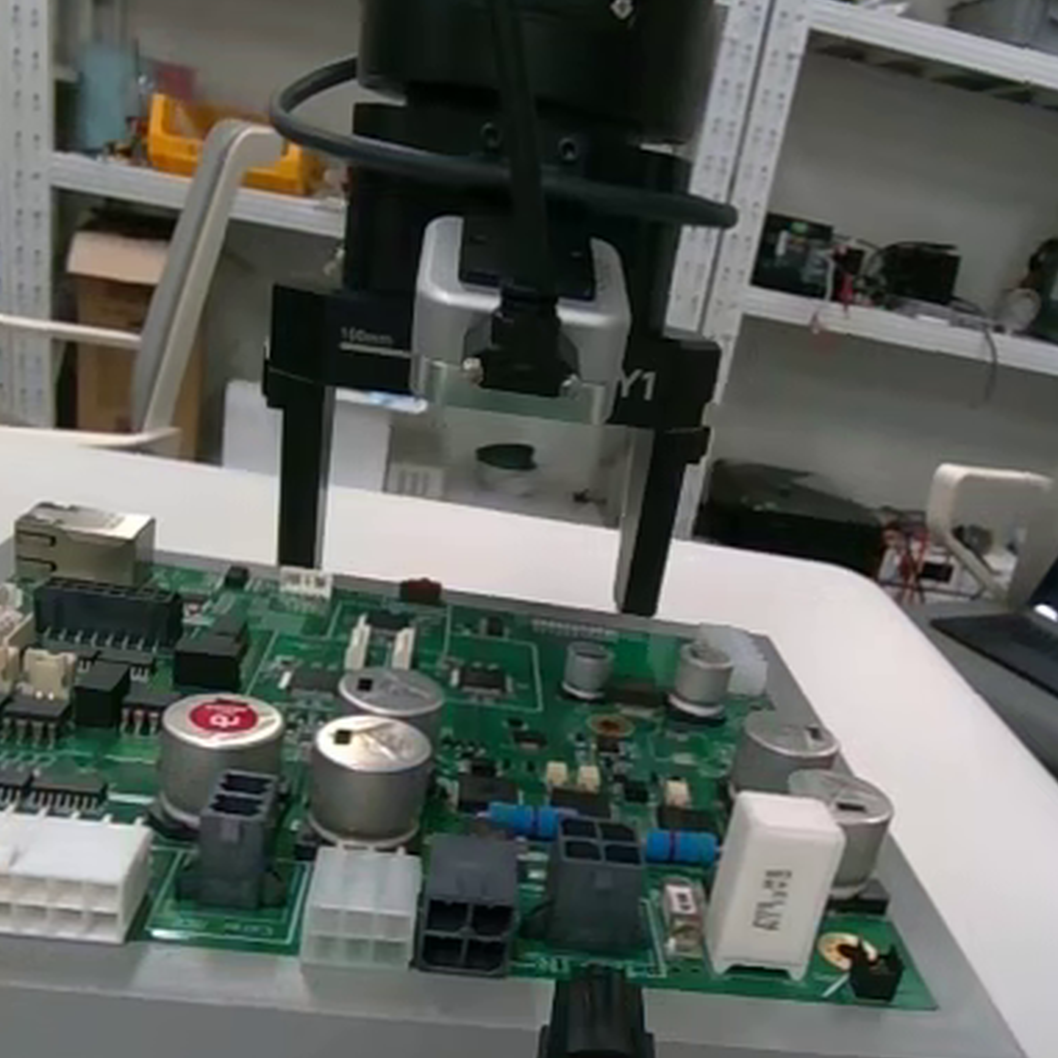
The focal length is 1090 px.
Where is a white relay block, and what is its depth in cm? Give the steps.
Position in the image: (776, 876)
Endpoints: (755, 965), (794, 797)
Size in pixels = sqrt((794 - 755)^2 + (965 - 797)^2) = 172 px
Physical size: about 2.5 cm
Distance = focal length * physical size / size in pixels = 1090 * 2.5 / 172 = 15.8 cm
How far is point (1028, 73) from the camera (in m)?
2.366
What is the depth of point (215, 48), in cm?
252.2
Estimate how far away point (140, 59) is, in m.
2.349
